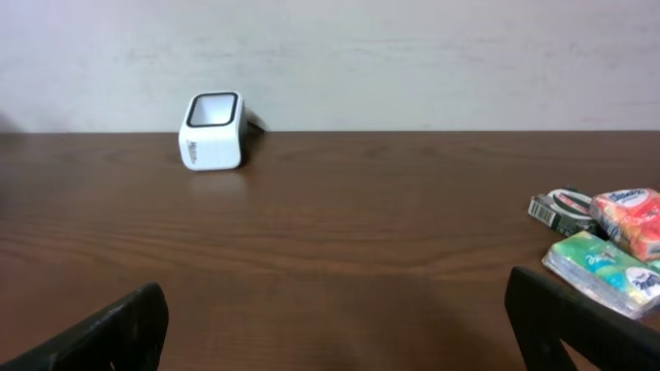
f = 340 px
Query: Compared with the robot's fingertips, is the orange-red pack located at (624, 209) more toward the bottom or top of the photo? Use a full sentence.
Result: The orange-red pack located at (624, 209) is closer to the top edge than the robot's fingertips.
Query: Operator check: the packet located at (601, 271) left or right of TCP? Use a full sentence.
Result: The side of the gripper that the packet located at (601, 271) is on is the right.
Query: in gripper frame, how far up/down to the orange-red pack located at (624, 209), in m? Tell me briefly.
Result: It's 0.079m down in the gripper's frame.
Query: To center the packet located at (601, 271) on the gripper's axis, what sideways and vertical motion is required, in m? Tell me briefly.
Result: It's 0.224m right and 0.107m down.
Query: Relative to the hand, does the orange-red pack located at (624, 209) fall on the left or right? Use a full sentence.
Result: Relative to the end effector, the orange-red pack located at (624, 209) falls on the right.
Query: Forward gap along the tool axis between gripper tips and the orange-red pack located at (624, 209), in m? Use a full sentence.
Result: The approach-axis offset between the TCP and the orange-red pack located at (624, 209) is 0.201m.
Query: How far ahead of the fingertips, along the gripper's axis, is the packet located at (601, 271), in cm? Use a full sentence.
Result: Projected onto the approach axis, the distance from the fingertips to the packet located at (601, 271) comes to 14.7cm.
